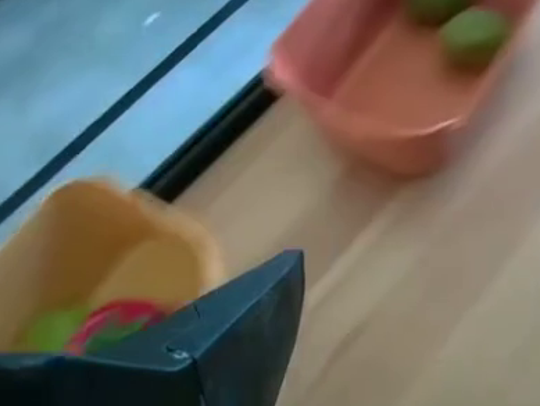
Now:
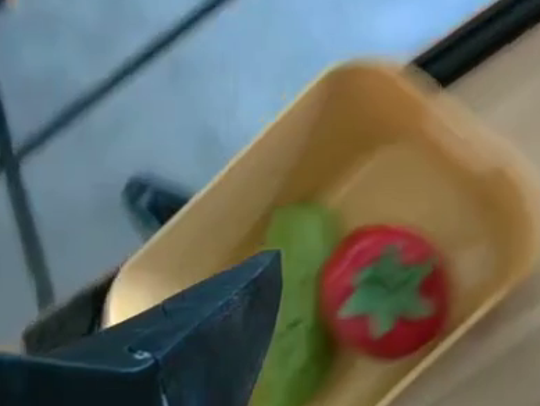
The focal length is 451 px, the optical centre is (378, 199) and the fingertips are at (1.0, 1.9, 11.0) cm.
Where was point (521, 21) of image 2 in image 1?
[217, 141]
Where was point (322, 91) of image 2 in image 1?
[53, 204]
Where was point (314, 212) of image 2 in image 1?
[74, 310]
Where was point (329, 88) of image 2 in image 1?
[59, 202]
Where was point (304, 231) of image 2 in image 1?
[60, 327]
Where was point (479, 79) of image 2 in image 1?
[199, 187]
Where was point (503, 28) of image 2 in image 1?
[203, 148]
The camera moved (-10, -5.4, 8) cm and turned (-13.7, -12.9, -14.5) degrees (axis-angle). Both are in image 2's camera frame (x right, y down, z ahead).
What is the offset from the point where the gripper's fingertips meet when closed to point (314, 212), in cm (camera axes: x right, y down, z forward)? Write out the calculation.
In image 1: (74, 310)
Lens distortion: small
Without the rotation = (74, 310) rotated by (13.7, 12.9, 14.5) degrees = (203, 137)
Parallax in x = 203 - 314 = -111 px
Pixels from centre = 203 - 378 = -175 px
Depth = (focal length * move right - pixels from centre * move ahead) / parallax = (451 * (-10) - (-175) * 8) / (-111) = (-4510 - (-1400)) / (-111) = -3110 / (-111) = 28.0 cm
Right of the camera = (x - centre x) * depth / focal length = (314 - 378) * 28.0 / 451 = -4.0 cm
Down from the camera = (y - centre y) * depth / focal length = (212 - 199) * 28.0 / 451 = 0.8 cm
From the fingertips = (right, down, depth) - fingertips = (-4.0, 0.8, 28.0) - (1.0, 1.9, 11.0) = (-5.0, -1.1, 17.0) cm
Is that point where the fingertips would close? no
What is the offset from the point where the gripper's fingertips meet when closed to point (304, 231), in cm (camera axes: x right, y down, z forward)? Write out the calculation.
In image 1: (60, 327)
Lens distortion: small
Without the rotation = (60, 327) rotated by (13.7, 12.9, 14.5) degrees = (191, 148)
Parallax in x = 191 - 304 = -113 px
Pixels from centre = 191 - 378 = -187 px
Depth = (focal length * move right - pixels from centre * move ahead) / parallax = (451 * (-10) - (-187) * 8) / (-113) = (-4510 - (-1496)) / (-113) = -3014 / (-113) = 26.7 cm
Right of the camera = (x - centre x) * depth / focal length = (304 - 378) * 26.7 / 451 = -4.4 cm
Down from the camera = (y - centre y) * depth / focal length = (231 - 199) * 26.7 / 451 = 1.9 cm
From the fingertips = (right, down, depth) - fingertips = (-4.4, 1.9, 26.7) - (1.0, 1.9, 11.0) = (-5.4, 0.0, 15.7) cm
Is that point where the fingertips would close? no
